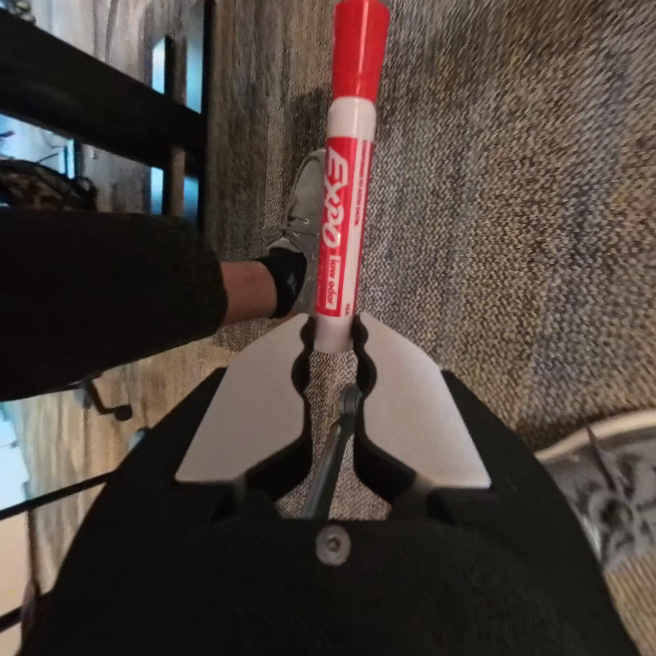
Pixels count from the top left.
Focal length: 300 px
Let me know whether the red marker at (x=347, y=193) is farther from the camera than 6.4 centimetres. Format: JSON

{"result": true}

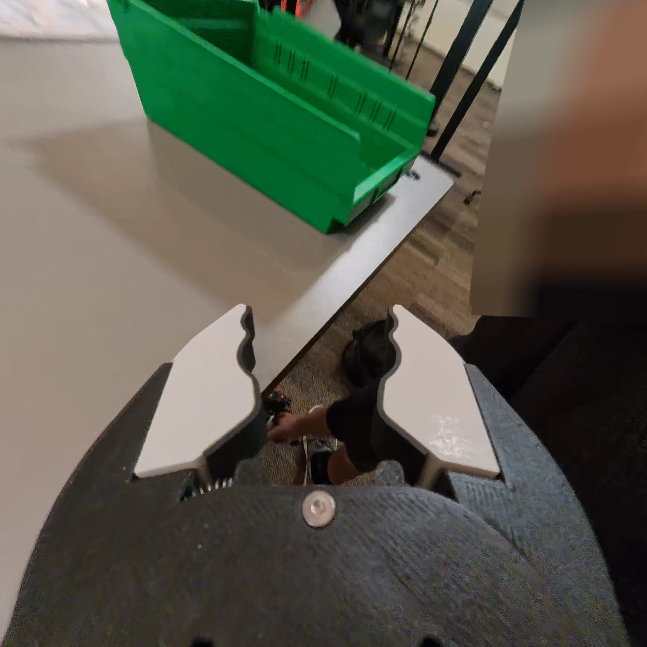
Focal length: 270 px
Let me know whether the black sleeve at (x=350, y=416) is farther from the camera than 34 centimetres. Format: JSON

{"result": true}

